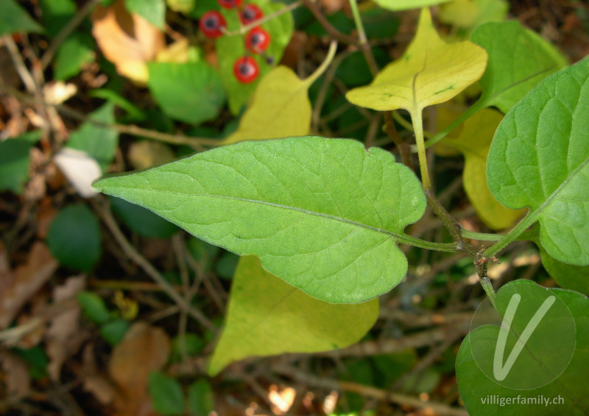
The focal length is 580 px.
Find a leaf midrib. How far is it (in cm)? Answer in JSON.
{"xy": [300, 210], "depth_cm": 12.1}
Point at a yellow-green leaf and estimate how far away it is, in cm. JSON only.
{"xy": [283, 319], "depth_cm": 14.8}
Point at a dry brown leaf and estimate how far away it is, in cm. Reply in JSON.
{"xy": [64, 327], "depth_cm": 24.8}
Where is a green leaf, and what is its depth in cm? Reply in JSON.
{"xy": [294, 210], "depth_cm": 12.0}
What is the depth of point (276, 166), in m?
0.119
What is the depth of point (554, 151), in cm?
12.3
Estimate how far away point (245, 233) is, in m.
0.119
